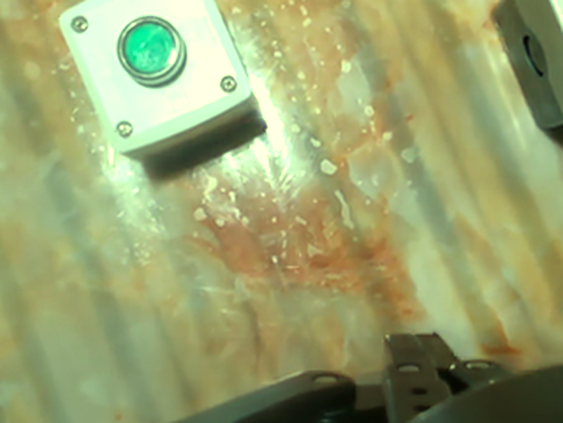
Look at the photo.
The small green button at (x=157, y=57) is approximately 3.0 cm in width.
